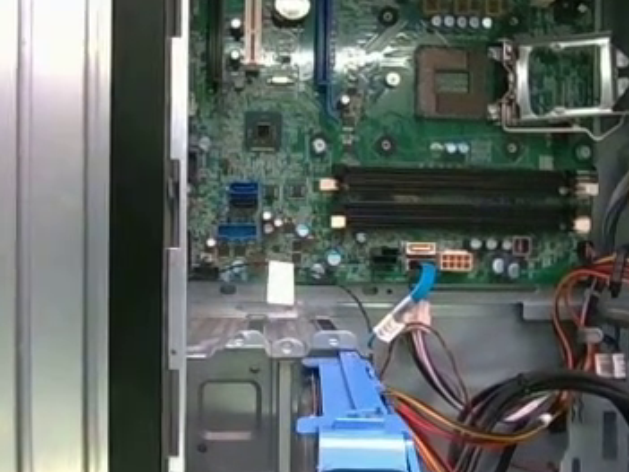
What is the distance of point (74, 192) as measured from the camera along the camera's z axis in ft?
1.38

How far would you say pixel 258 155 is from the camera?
0.41m

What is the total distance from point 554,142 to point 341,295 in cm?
15.6

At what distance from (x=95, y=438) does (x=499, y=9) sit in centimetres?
34.7

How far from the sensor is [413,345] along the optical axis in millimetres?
410

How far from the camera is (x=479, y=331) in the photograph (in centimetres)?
43.0

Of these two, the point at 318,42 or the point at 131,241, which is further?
the point at 318,42

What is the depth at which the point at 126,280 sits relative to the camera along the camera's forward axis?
25.0cm

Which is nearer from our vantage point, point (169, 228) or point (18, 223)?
point (169, 228)

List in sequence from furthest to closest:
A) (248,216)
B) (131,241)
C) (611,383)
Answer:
1. (248,216)
2. (611,383)
3. (131,241)

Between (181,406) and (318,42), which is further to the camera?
(318,42)

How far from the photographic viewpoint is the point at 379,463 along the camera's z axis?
12.9 centimetres

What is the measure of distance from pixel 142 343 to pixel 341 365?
0.09m

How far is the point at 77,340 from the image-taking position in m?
0.42

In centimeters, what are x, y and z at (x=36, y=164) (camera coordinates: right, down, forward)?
(-16.5, -4.2, 41.8)

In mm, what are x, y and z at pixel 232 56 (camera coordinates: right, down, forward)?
(-47, -101, 400)

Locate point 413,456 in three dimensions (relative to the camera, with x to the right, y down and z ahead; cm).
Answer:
(1.9, 4.3, 13.6)

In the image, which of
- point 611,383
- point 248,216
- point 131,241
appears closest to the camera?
point 131,241

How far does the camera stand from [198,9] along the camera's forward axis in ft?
1.34

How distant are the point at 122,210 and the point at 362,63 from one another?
21.2cm

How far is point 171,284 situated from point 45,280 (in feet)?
0.64

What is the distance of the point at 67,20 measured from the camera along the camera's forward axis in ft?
1.38

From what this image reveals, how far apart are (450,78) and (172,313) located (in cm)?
24.1
